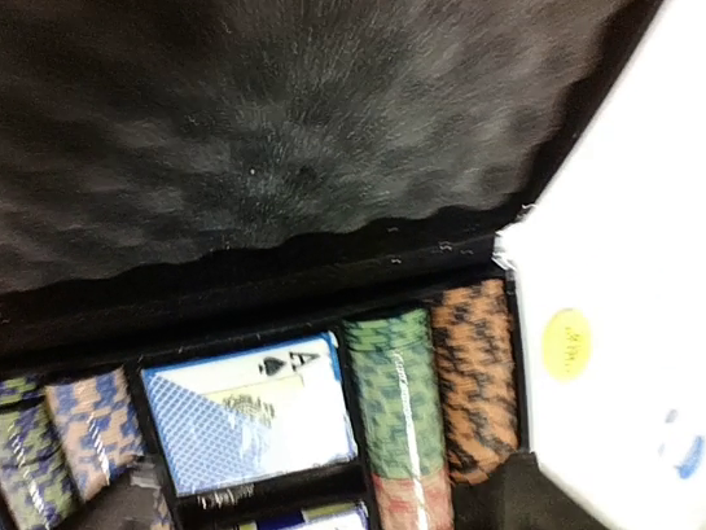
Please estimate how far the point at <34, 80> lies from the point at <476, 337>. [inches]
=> roughly 7.9 inches
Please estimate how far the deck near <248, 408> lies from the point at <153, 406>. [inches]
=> roughly 1.7 inches
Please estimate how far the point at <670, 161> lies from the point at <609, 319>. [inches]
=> roughly 6.4 inches
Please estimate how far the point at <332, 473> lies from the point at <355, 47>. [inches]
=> roughly 7.6 inches
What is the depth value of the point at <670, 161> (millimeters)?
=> roughly 316 millimeters
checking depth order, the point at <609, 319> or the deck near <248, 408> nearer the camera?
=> the deck near <248, 408>
